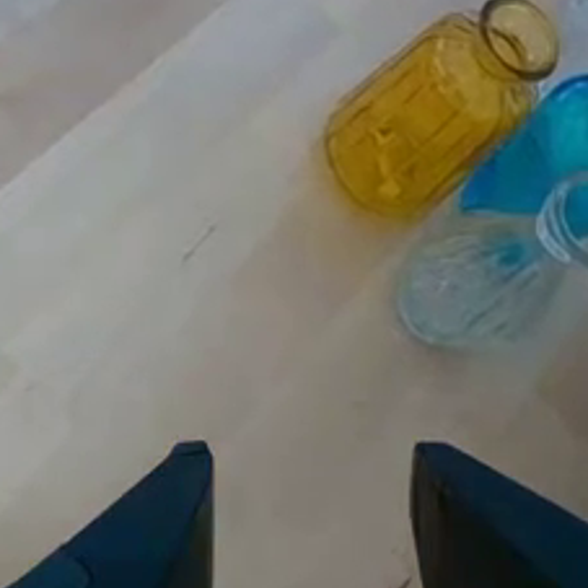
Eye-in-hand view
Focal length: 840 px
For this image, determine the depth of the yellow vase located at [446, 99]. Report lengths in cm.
~33 cm
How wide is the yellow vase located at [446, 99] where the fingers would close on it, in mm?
~54 mm
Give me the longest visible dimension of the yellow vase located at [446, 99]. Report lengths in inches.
~4 in
